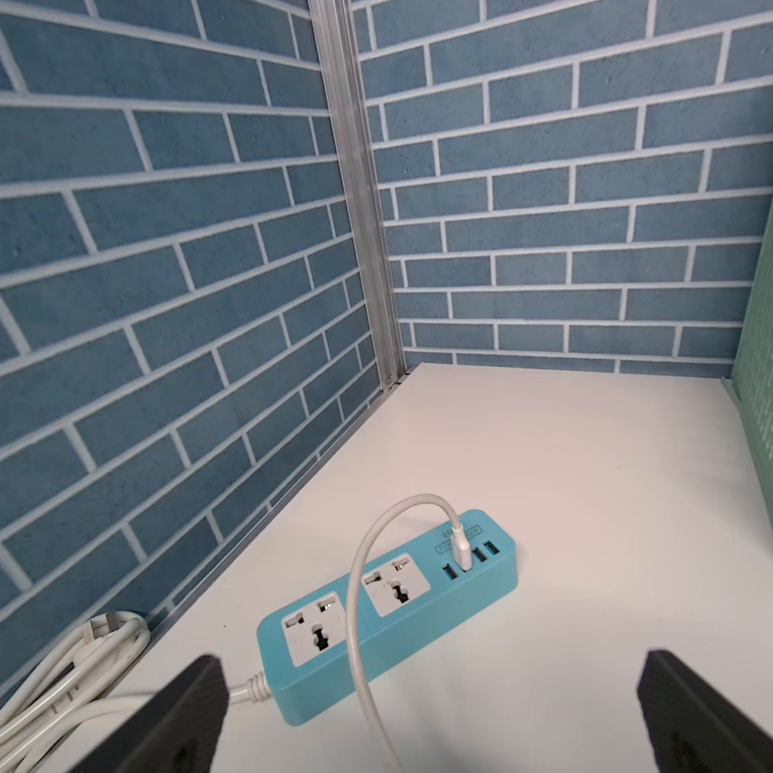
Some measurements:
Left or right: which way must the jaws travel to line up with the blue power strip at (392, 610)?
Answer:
left
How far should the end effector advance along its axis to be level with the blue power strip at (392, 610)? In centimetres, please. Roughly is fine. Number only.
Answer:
11
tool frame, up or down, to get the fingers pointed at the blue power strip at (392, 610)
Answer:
down
